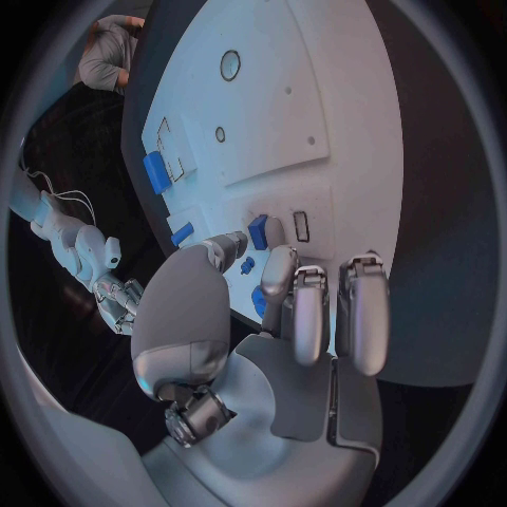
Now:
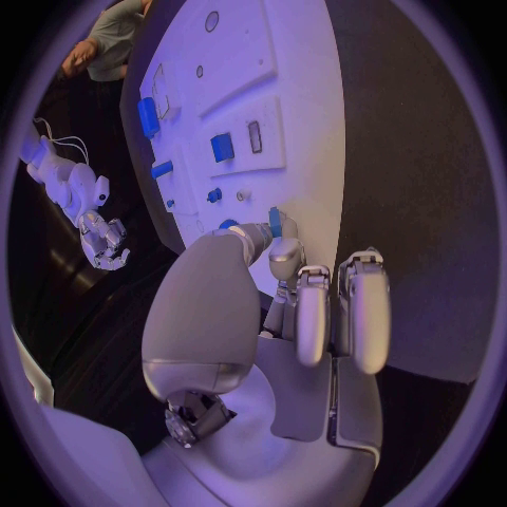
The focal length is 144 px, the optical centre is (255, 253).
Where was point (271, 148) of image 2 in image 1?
[321, 240]
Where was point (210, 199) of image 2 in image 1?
[244, 271]
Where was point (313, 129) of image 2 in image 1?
[366, 226]
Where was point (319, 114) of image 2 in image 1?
[374, 212]
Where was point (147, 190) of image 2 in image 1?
[160, 235]
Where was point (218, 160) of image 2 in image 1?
[258, 248]
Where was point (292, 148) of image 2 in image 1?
[341, 240]
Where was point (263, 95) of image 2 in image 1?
[311, 179]
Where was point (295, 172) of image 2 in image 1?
[342, 261]
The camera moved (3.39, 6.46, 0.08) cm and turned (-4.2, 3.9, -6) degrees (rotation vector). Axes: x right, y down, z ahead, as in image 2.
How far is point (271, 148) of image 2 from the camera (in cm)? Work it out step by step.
Same point in image 1: (321, 240)
Lens distortion: too large to triangulate
Estimated depth ~ 11.7 cm
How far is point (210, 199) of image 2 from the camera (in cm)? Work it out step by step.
Same point in image 1: (244, 271)
Lens distortion: too large to triangulate
Estimated depth ~ 19.5 cm
